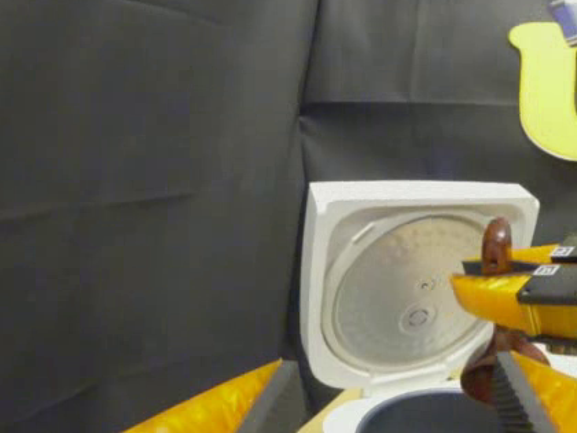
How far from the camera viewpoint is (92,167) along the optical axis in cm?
71.3

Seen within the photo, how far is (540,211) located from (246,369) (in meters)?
0.77

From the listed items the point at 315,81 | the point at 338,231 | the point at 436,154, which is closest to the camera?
the point at 338,231

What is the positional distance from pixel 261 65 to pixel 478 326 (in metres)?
0.77

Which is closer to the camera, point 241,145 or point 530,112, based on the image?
point 530,112

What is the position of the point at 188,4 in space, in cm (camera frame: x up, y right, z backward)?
(47.4, -22.6, -78.6)

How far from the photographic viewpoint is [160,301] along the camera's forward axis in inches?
32.70

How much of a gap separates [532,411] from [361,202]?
0.26m

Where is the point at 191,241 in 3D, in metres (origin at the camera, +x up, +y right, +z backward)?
(-0.058, -0.197, -0.872)

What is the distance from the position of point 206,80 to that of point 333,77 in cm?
33.6

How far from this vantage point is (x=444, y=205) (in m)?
0.38

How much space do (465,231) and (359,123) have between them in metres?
0.64

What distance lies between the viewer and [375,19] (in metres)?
0.97

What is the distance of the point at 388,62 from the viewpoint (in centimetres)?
95.3

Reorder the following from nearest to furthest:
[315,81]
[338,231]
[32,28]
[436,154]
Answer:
[338,231] < [32,28] < [436,154] < [315,81]

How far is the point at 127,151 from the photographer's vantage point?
2.485ft

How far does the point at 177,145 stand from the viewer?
2.720ft

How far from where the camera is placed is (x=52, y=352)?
0.67 metres

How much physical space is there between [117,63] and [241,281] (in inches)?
22.36

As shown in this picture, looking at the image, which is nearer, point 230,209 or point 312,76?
point 230,209

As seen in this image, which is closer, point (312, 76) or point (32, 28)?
point (32, 28)

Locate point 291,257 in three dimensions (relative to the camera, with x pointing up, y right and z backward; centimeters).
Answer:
(-11.4, 0.6, -106.7)

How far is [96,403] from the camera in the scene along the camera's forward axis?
72.7cm
